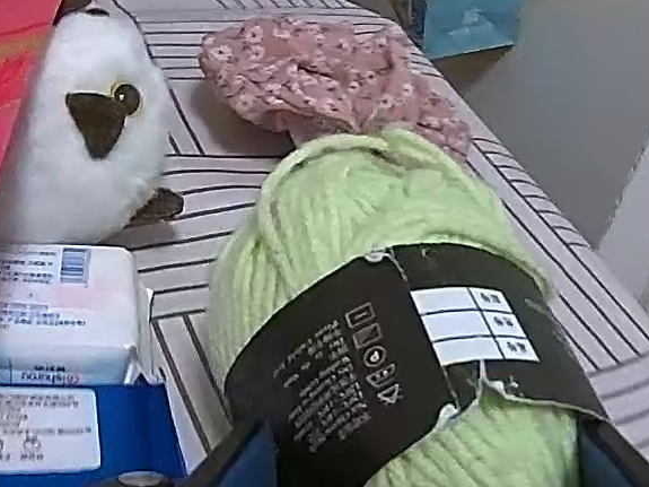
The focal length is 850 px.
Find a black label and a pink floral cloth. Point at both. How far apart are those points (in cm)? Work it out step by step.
Black label: at (392, 345), depth ≈ 14.9 cm
Pink floral cloth: at (304, 79), depth ≈ 30.6 cm
Difference in the image plane ≈ 8.7 cm
Depth difference = 30.6 - 14.9 = 15.7 cm
Straight-line distance = √(difference in the image plane² + depth difference²) = √(8.7² + 15.7²) = 17.9 cm
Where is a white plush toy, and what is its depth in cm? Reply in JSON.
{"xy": [90, 140], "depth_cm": 22.1}
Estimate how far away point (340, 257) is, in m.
0.17
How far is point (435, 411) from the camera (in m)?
0.14
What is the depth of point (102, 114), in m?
0.22
